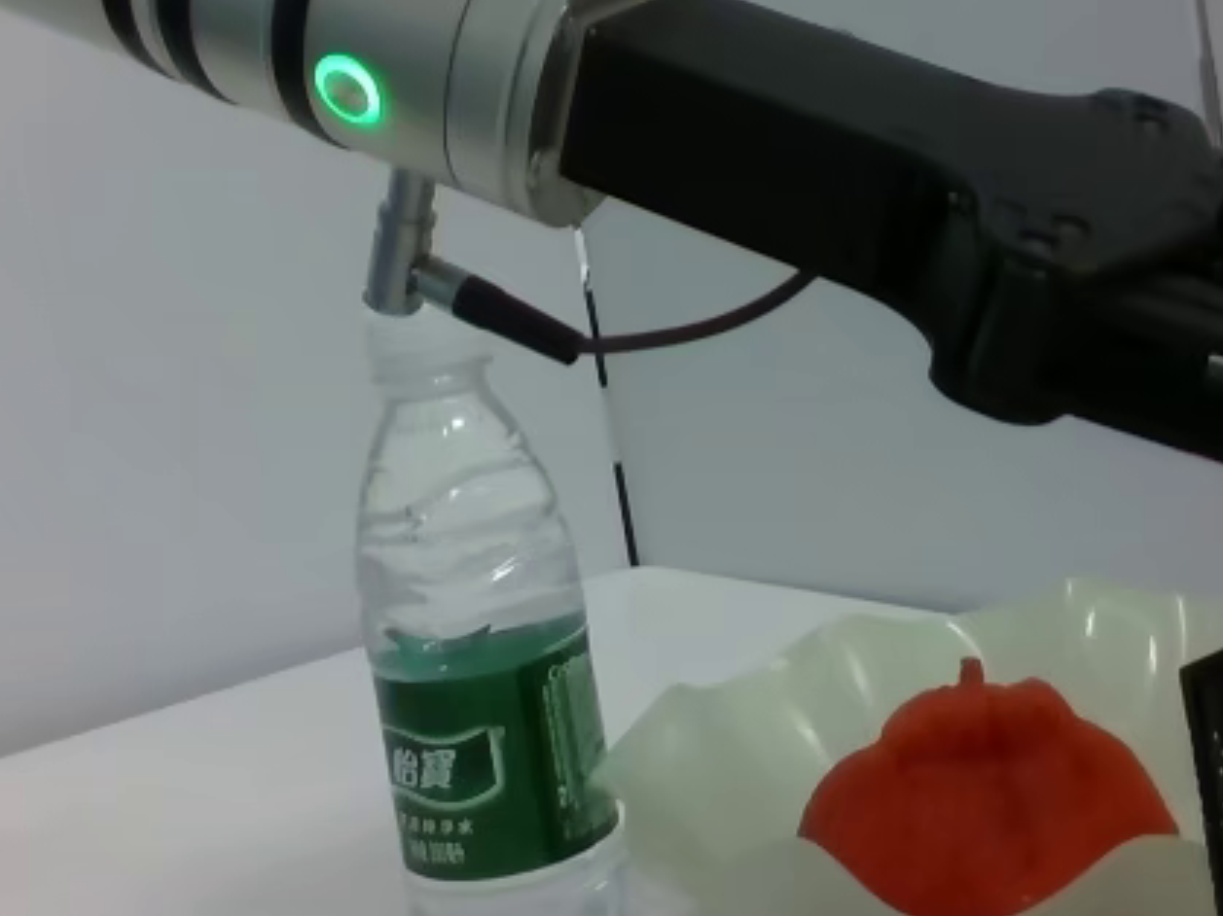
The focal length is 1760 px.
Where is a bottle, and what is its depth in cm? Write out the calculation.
Pixel: (471, 599)
Edge pixels: (371, 660), (584, 626)
Span in the image = √((584 − 371)² + (660 − 626)²) = 216 px
Real span ≈ 5.7 cm
Distance = focal length × real span / span in the image = 1760 × 5.7 / 216 = 46.4 cm
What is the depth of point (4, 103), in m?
0.795
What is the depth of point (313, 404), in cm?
86.9
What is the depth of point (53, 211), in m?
0.806
